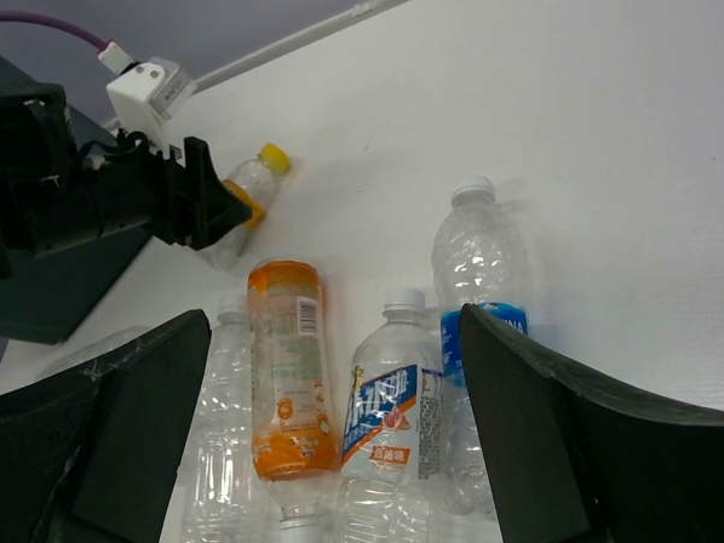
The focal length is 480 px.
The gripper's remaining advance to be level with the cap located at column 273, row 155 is 342 mm.
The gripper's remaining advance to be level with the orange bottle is 37 mm.
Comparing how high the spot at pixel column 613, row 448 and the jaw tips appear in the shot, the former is lower.
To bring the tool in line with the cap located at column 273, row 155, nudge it left.
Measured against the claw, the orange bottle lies left.
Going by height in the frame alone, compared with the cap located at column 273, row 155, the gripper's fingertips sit lower.
